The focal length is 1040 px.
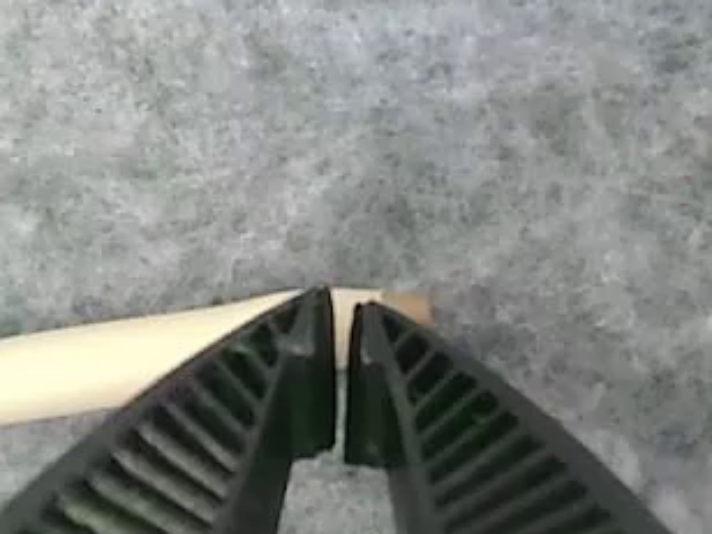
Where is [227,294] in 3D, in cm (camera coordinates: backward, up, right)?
(-14.7, -0.4, -1.8)

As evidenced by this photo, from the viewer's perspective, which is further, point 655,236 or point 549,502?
point 655,236

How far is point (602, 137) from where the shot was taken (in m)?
0.14

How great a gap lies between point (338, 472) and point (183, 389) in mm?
37

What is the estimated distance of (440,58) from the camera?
143 mm

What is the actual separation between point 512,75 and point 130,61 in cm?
5.5

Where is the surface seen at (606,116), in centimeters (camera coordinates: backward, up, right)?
(-13.9, 2.0, 3.4)

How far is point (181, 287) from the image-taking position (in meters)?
0.15

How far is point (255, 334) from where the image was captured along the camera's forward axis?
0.12 meters

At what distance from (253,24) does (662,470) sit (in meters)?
0.08

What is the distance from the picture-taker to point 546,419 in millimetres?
108

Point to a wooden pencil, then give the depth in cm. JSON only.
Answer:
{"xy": [5, 389], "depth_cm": 14.4}

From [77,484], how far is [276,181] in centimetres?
5.8

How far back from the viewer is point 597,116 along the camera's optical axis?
0.457 feet

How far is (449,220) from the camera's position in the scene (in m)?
0.14

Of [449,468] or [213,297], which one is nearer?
[449,468]

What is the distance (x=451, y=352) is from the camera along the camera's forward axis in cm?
11.9
